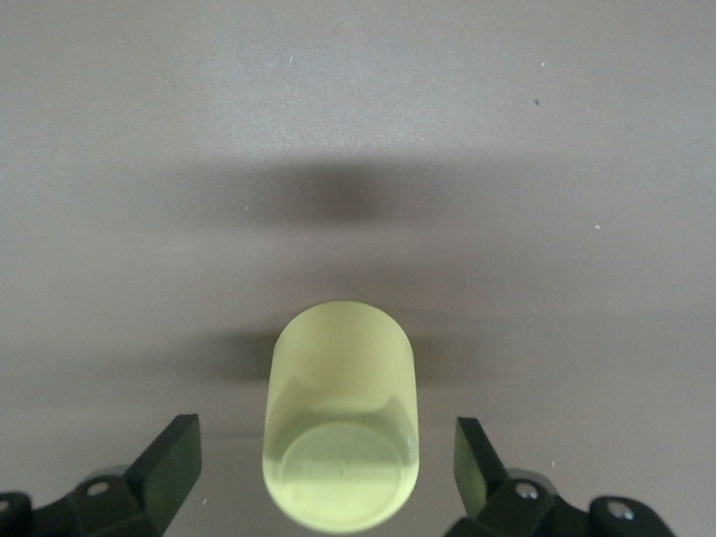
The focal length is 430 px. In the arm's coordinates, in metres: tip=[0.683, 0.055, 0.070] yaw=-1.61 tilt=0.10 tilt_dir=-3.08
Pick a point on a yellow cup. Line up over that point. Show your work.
Yellow cup: at (341, 415)
Where the gripper would land: (332, 427)
Offset right in the picture: about 0.005 m
Offset up in the picture: about 0.012 m
Picture right, in the arm's axes = (cos(yaw), sin(yaw)) = (cos(-1.61), sin(-1.61)) = (-0.039, -0.999)
Picture up, in the arm's axes = (-sin(yaw), cos(yaw)) = (0.999, -0.039)
Move = offset right * picture right + offset up * picture up = 0.005 * (-0.039, -0.999) + 0.012 * (0.999, -0.039) = (0.012, -0.005) m
New position = tip + move = (0.683, 0.055) + (0.012, -0.005) = (0.695, 0.050) m
Distance to move = sqrt(0.012^2 + (-0.005)^2) = 0.013 m
Lined up to begin with (within 0.02 m)? 0.013 < 0.02, so yes
